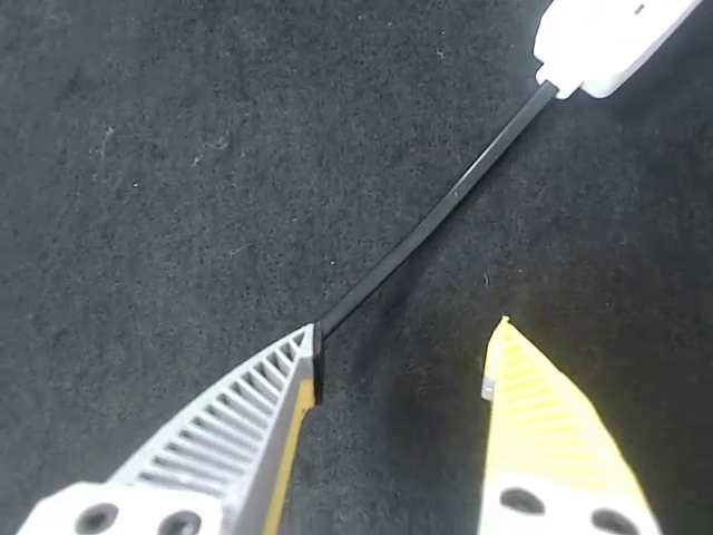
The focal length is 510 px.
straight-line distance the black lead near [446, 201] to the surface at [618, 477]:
0.09 m
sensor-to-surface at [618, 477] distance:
0.08 m
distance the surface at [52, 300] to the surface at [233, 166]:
0.08 m
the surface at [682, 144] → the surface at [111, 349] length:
0.18 m
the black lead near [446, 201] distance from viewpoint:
0.15 m
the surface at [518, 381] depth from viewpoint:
0.10 m
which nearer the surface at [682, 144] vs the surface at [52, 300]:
The surface at [682, 144]
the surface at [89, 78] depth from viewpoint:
0.18 m
